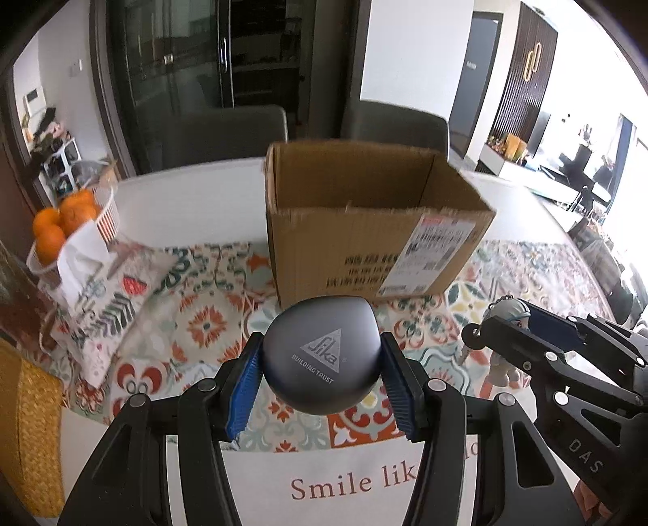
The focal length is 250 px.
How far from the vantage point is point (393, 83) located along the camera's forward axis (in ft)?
3.41

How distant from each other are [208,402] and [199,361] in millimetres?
227

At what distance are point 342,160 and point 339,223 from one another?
0.494 ft

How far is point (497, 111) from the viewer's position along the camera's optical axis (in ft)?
5.60

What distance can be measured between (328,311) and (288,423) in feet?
0.61

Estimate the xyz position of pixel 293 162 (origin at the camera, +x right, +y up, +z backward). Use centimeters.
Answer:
(-3.6, 14.6, -30.0)

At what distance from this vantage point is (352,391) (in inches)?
3.83

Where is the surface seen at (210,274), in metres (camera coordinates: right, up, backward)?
(-0.161, 0.000, -0.338)

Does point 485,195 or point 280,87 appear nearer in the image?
point 485,195

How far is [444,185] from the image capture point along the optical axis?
30.2 centimetres

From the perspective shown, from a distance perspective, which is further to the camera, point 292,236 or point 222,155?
point 222,155

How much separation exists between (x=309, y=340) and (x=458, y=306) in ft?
1.01

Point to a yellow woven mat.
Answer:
[28, 425]

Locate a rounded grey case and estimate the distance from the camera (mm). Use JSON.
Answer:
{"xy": [322, 358], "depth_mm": 99}

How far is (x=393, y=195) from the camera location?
359mm

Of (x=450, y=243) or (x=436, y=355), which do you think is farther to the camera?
(x=436, y=355)

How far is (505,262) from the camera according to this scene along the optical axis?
39.4cm

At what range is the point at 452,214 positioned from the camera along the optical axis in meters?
0.21

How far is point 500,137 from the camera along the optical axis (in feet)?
6.34

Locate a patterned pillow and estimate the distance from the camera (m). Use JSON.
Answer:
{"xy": [109, 300], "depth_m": 0.234}

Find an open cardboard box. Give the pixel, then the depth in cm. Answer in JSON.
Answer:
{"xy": [373, 227], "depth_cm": 21.1}
